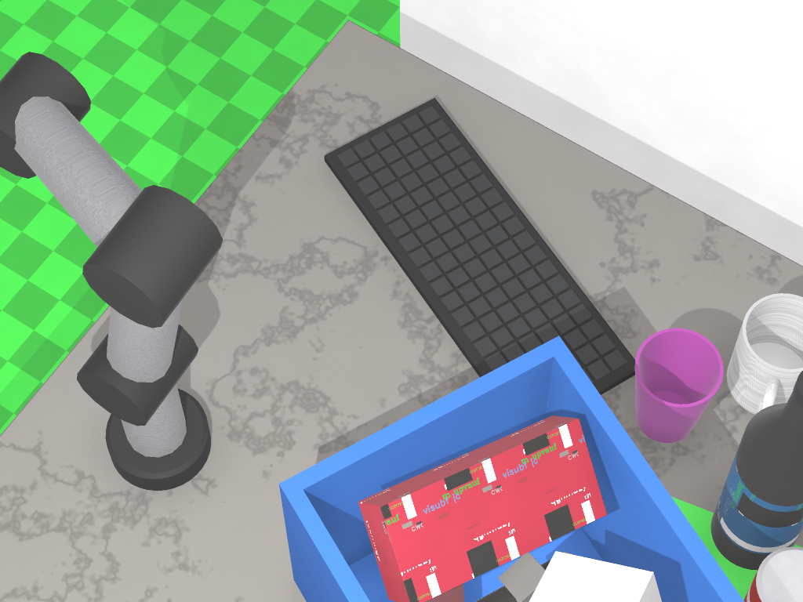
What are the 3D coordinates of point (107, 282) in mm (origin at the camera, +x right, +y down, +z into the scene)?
(-211, -13, 1361)

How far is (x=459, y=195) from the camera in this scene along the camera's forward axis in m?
1.848

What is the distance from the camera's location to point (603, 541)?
1.654 m

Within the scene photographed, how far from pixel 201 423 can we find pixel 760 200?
2.171 ft

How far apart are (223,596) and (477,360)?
32.2 centimetres

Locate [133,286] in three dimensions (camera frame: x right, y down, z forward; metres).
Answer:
(-0.189, -0.010, 1.338)

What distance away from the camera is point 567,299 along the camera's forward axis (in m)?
1.793

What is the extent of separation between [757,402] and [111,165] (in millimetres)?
650

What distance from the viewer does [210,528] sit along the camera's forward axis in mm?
1703

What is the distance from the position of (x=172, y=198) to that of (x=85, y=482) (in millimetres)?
450

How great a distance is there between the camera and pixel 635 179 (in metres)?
1.877

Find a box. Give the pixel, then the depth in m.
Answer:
(482, 509), 1.471 m

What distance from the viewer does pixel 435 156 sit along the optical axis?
6.135ft

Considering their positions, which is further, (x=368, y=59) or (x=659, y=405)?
(x=368, y=59)

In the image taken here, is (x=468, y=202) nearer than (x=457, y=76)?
Yes

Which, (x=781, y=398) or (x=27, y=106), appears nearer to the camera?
(x=27, y=106)

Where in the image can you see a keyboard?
[472, 248]

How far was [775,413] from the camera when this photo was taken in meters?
1.505

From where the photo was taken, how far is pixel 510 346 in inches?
69.69
